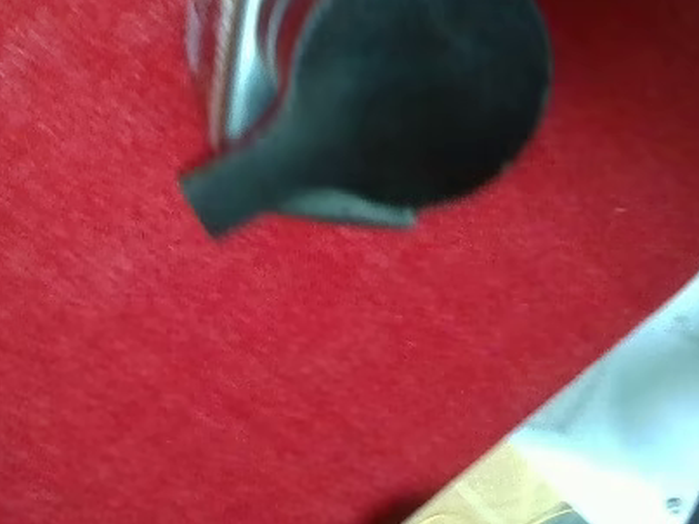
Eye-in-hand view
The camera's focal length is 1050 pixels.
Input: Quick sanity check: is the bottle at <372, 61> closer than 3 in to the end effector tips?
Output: Yes.
